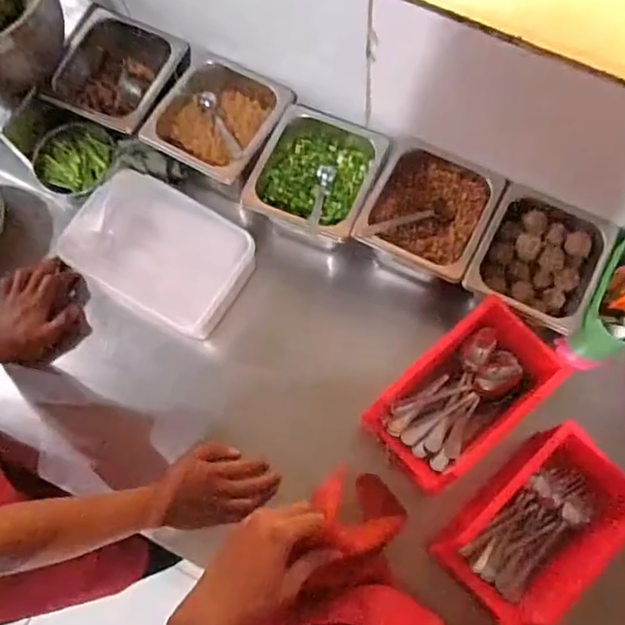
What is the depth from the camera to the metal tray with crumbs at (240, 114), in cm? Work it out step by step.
Opposite edges: (245, 69), (185, 166)
True size across the view ≈ 17.1 cm
Size in pixels = sqrt((245 - 185)^2 + (166 - 69)^2) = 114 px
Focal length ≈ 550 px
Depth = focal length * true size / size in pixels = 550 * 17.1 / 114 = 82.5 cm
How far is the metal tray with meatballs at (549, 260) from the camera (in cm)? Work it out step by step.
Opposite edges: (579, 208), (528, 322)
True size across the view ≈ 16.9 cm
Size in pixels = sqrt((579 - 528)^2 + (322 - 208)^2) = 125 px
Depth = focal length * true size / size in pixels = 550 * 16.9 / 125 = 74.4 cm
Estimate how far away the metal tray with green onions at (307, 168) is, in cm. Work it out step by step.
Opposite edges: (339, 120), (287, 233)
True size across the view ≈ 18.1 cm
Size in pixels = sqrt((339 - 287)^2 + (233 - 120)^2) = 124 px
Depth = focal length * true size / size in pixels = 550 * 18.1 / 124 = 80.3 cm
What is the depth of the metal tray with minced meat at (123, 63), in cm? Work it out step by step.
Opposite edges: (68, 43), (168, 88)
True size across the view ≈ 17.1 cm
Size in pixels = sqrt((168 - 68)^2 + (88 - 43)^2) = 110 px
Depth = focal length * true size / size in pixels = 550 * 17.1 / 110 = 85.5 cm
